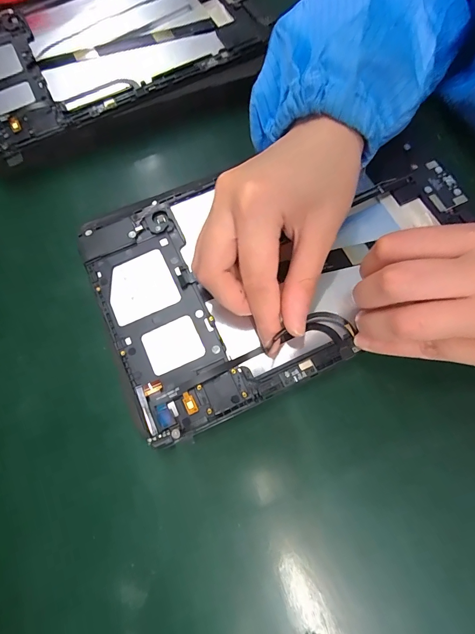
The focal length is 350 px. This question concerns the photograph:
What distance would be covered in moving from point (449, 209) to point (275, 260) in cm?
13.8

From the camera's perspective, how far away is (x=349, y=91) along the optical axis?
0.606 ft

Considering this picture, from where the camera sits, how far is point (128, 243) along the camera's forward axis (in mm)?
230

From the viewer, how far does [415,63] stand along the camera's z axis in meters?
0.203

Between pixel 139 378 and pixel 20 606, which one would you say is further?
pixel 20 606

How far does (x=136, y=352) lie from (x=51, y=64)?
0.253 metres

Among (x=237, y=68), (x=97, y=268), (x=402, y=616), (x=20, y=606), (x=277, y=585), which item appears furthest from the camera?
(x=277, y=585)

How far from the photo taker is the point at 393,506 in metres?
0.232

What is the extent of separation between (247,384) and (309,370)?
0.119 ft

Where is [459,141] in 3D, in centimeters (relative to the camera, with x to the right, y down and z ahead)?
(16.6, -13.1, 27.2)

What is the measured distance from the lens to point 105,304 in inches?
8.59

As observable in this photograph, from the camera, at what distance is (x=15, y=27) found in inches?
11.68

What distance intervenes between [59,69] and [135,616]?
51.6cm

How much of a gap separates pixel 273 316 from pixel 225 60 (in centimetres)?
21.9

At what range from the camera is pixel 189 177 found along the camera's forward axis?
1.020ft

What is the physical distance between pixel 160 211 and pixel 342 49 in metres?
0.136

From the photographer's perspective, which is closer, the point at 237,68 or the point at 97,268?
the point at 97,268

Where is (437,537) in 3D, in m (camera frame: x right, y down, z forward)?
(0.122, 0.136, 0.210)

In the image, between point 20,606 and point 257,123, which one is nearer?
point 257,123

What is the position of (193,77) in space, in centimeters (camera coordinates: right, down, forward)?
(-3.5, -18.2, 27.2)

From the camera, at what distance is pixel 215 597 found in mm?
366

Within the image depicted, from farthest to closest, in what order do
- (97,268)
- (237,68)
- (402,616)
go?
(237,68) → (97,268) → (402,616)

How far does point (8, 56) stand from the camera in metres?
0.286
